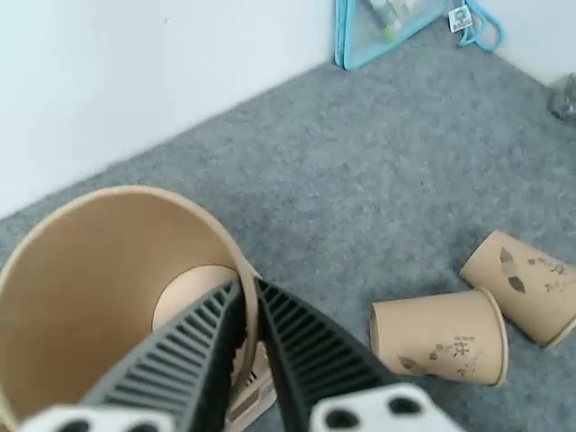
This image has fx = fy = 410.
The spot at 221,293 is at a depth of 5 inches.
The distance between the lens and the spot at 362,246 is 15 inches.
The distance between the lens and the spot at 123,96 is 16 inches.
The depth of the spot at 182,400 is 3 inches.
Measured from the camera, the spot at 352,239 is 15 inches away.
